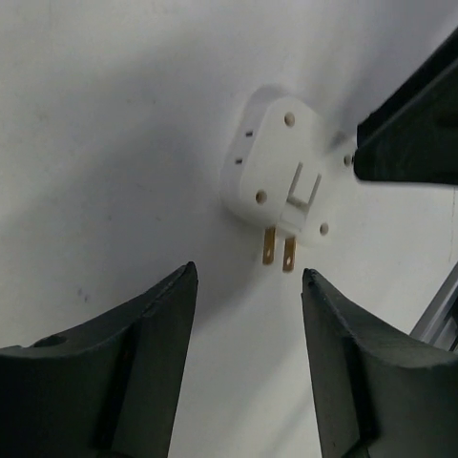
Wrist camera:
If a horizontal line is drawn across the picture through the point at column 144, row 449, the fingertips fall above it.
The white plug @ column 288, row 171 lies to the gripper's right.
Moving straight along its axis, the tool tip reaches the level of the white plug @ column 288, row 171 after 4 centimeters.
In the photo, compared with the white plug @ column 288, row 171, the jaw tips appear lower.
